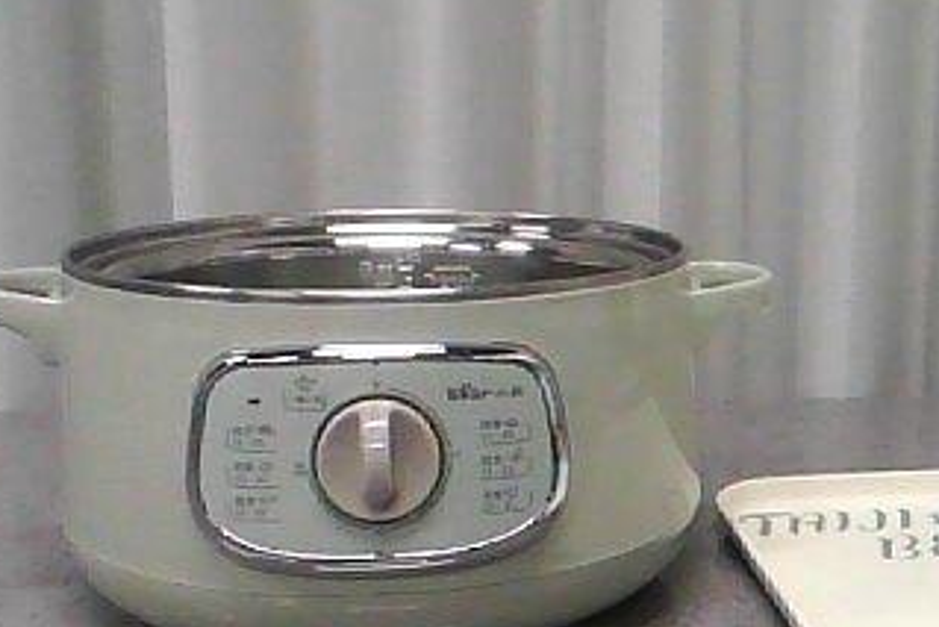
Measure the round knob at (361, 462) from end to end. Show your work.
Real size ≈ 3.9 cm
Edges: (313, 462), (440, 462)
Apparent size = 440 - 313 = 127 px
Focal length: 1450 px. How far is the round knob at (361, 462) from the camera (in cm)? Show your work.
Distance = focal length × real size / apparent size = 1450 × 3.9 / 127 = 44.5 cm
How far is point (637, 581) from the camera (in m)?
0.53
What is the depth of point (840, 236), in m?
0.89
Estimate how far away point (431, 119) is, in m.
0.85
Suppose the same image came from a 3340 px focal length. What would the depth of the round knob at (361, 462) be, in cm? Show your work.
Distance = focal length × real size / apparent size = 3340 × 3.9 / 127 = 102.6 cm
